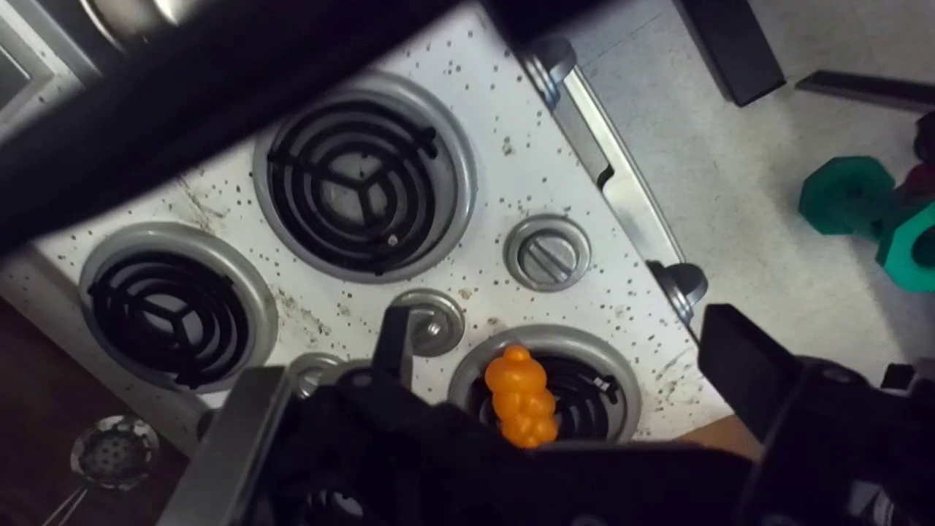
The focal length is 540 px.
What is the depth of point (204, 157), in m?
0.332
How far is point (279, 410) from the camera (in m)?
0.101
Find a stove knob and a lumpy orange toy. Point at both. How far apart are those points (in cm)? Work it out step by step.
Stove knob: pixel (546, 249), depth ~ 33.4 cm
Lumpy orange toy: pixel (514, 377), depth ~ 33.3 cm
Gap across the image ~ 8.2 cm
Depth gap = 33.4 - 33.3 = 0.1 cm
Total distance = sqrt(gap across the image**2 + depth gap**2) = sqrt(8.2**2 + 0.1**2) = 8.2 cm
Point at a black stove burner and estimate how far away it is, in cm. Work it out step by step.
Location: (166, 309)
Opposite edges: (99, 278), (244, 351)
Span in the image = sqrt((244 - 99)**2 + (351 - 278)**2) = 162 px
Physical span ~ 10.4 cm
Distance = focal length * physical span / span in the image = 540 * 10.4 / 162 = 34.7 cm
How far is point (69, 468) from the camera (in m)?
0.365
